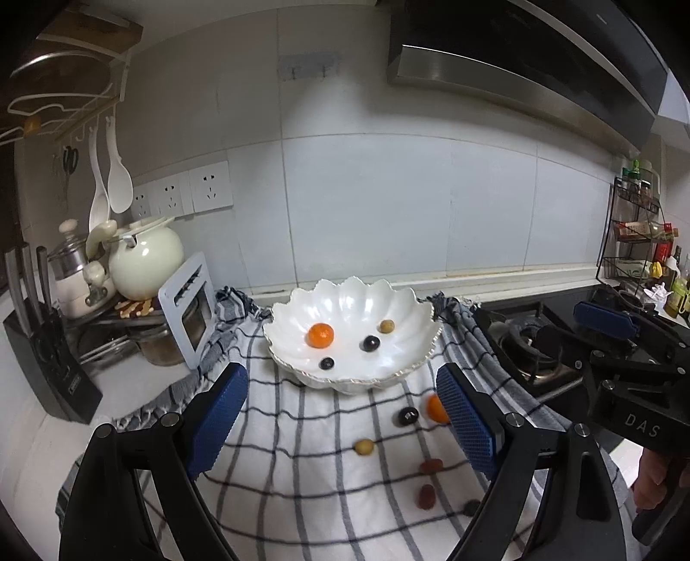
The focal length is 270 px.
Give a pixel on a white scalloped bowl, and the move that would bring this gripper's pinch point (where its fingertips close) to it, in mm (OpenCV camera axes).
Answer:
[406,311], offset (121, 0, 358)

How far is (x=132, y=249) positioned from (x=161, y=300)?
0.374 feet

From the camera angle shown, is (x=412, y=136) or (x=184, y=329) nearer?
(x=184, y=329)

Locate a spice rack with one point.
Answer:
[638,233]

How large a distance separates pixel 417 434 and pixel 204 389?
1.067ft

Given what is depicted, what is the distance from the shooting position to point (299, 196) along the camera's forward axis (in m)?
0.472

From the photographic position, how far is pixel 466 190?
0.489 m

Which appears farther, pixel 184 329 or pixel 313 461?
pixel 184 329

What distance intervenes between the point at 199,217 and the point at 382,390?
466mm

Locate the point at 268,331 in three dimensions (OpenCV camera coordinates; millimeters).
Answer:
(-115, 60, 401)

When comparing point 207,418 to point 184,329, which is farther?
point 184,329

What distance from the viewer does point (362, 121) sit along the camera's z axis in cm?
41.2

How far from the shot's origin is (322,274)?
55.6cm

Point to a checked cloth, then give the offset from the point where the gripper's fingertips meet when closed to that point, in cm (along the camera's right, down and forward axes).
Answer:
(302, 453), offset (-4.8, 16.3, 15.1)

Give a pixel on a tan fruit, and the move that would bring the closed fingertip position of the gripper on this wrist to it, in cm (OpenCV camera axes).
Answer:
(363,447), offset (2.6, 14.6, 14.2)

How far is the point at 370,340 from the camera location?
0.429m

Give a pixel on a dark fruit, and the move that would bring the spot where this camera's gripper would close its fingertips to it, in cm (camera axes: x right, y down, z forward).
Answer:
(408, 415), offset (8.4, 12.1, 17.4)

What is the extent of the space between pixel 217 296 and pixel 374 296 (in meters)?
0.330

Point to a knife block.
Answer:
[48, 367]

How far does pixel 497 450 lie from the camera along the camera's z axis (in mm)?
59

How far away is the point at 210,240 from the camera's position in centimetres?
49.2

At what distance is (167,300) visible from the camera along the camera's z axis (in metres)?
0.326

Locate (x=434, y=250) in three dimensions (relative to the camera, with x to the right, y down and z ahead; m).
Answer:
(0.203, -0.092, 0.552)
